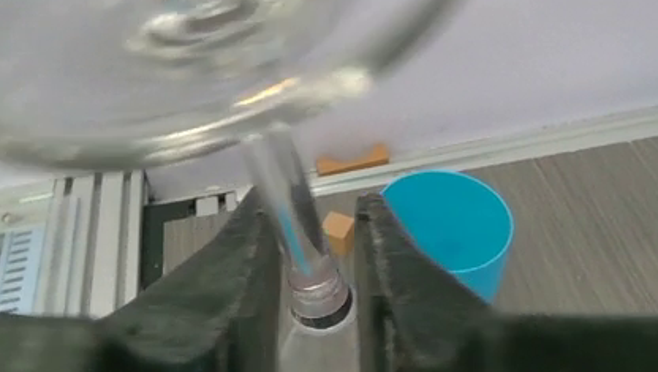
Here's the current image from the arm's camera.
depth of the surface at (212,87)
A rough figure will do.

around 8 cm

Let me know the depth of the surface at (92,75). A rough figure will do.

around 8 cm

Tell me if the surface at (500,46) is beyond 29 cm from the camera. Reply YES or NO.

YES

